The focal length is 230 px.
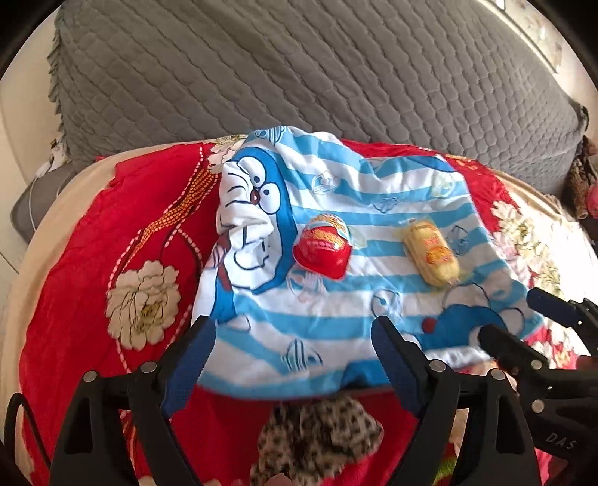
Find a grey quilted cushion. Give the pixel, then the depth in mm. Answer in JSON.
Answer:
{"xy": [299, 74], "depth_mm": 349}

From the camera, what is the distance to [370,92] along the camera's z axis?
1.238 feet

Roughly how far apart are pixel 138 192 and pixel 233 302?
22.8cm

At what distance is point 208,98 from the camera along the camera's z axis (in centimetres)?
36.0

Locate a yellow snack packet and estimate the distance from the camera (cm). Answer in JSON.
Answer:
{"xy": [432, 251], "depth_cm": 20.7}

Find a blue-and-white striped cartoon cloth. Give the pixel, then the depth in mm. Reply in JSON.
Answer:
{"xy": [336, 317], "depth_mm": 197}

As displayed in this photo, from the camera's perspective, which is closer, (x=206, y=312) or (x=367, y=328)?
(x=206, y=312)

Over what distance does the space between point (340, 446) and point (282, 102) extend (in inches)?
20.38

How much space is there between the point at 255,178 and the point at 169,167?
0.181 meters

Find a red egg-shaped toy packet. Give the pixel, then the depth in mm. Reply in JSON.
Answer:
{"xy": [324, 248], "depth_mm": 191}

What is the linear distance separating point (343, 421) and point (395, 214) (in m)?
0.239

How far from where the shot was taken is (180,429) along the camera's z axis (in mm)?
129

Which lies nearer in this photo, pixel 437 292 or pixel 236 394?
pixel 236 394

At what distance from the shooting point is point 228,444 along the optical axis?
0.130 metres

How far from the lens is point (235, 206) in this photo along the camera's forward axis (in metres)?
0.190

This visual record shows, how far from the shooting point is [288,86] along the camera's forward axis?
365 mm

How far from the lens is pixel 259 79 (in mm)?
349

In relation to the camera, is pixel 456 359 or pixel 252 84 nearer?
pixel 456 359

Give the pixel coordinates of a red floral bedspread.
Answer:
(93,262)

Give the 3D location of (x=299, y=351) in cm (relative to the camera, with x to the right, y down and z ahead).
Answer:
(0.3, 7.3, 16.8)

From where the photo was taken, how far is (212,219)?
24.6cm

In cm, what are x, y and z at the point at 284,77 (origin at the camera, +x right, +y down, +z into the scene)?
(-2.2, -34.9, 35.0)
